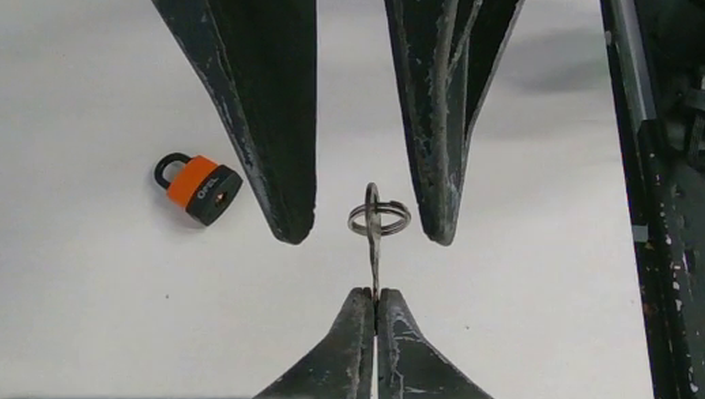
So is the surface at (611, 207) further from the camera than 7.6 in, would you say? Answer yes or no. yes
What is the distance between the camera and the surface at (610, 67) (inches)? Depth: 18.4 in.
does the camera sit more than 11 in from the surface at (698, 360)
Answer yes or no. yes
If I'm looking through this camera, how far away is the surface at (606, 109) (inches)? 17.6 in or so.
